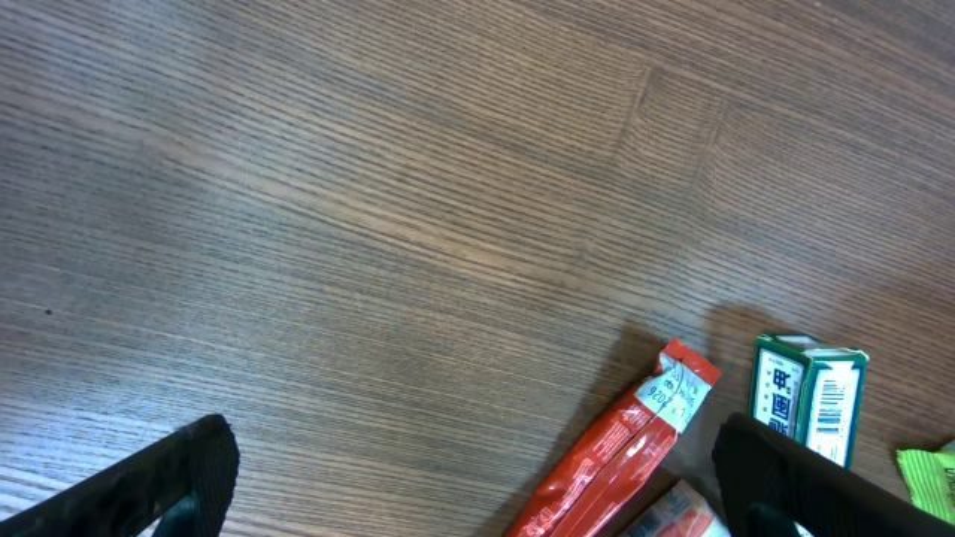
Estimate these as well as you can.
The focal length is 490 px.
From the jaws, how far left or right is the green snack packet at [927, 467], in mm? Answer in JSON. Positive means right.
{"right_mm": 223}
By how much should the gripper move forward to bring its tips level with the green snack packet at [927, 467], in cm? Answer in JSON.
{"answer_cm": 10.1}
